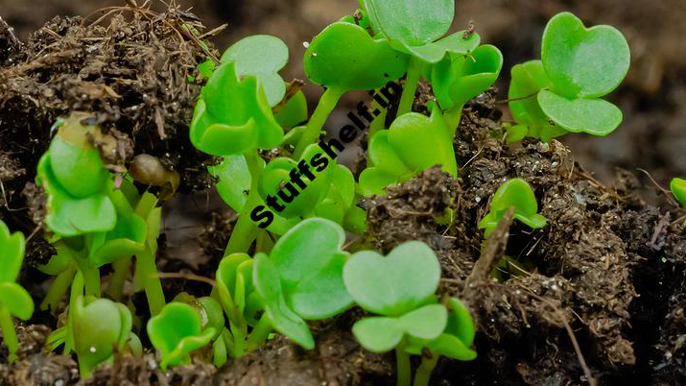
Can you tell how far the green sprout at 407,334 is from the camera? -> Approx. 24.6 centimeters
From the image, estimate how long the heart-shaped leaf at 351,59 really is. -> Approx. 1.3 centimeters
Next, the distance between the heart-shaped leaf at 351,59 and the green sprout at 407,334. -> Approx. 4.1 centimeters
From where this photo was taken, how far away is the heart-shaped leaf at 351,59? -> Approx. 26.9 centimeters
